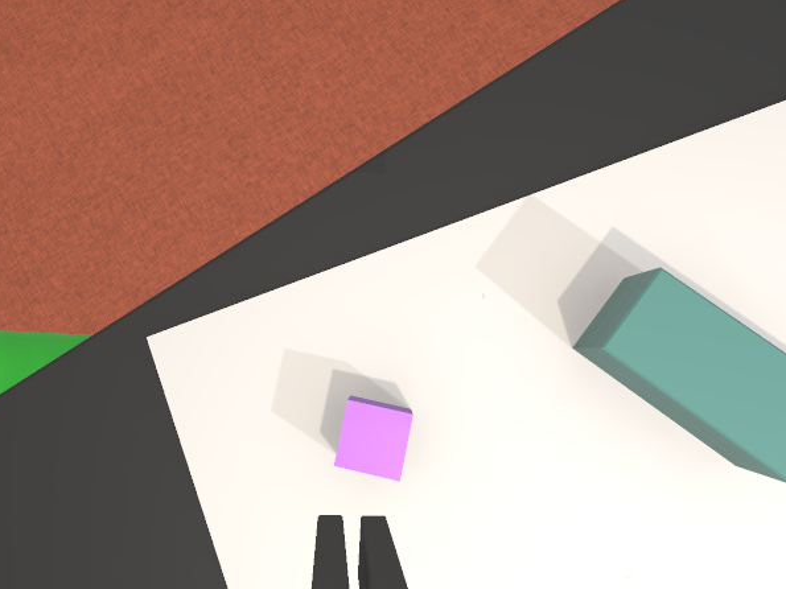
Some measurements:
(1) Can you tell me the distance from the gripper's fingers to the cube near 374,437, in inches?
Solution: Around 6.3 in to the cube near 374,437.
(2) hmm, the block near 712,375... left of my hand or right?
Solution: I'm going with right.
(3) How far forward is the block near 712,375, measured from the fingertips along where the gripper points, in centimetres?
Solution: Close to 12.6 cm.
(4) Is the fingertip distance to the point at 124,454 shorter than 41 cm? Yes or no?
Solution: yes
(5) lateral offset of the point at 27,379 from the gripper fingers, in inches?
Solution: From here, 5.1 in to the left.
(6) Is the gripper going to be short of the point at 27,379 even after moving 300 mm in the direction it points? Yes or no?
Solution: no
